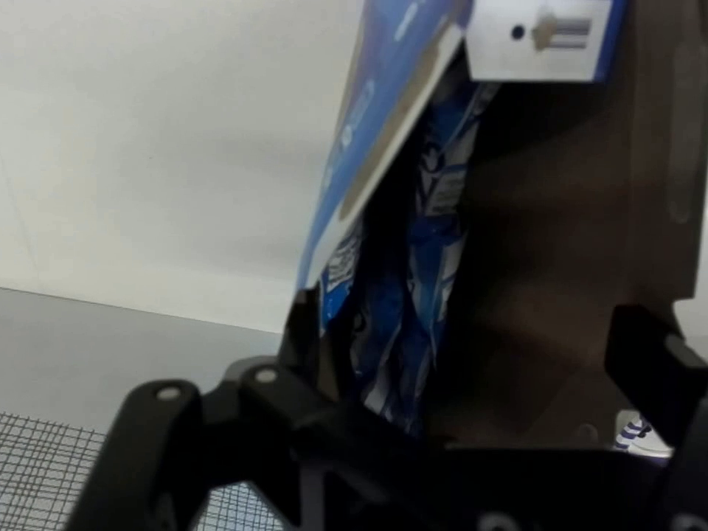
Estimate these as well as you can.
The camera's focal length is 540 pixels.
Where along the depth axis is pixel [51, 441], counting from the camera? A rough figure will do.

0.25m

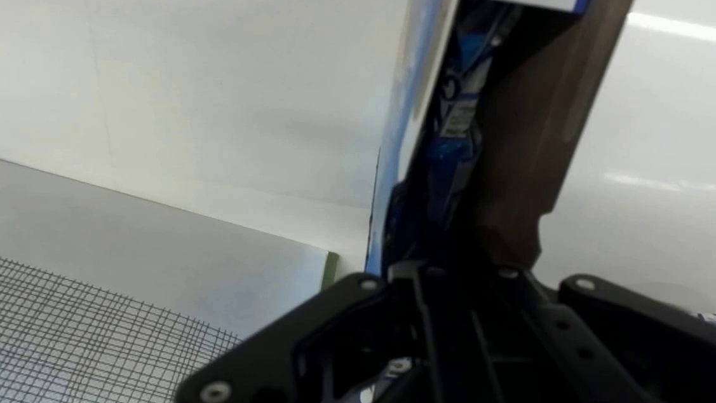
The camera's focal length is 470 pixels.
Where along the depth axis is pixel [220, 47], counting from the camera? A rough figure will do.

0.27m

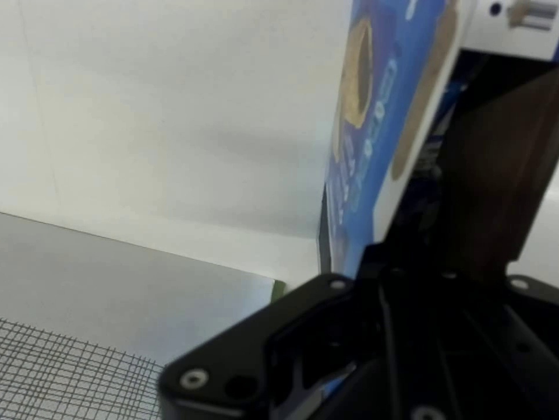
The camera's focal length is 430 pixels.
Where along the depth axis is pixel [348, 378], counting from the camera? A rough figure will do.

0.09m

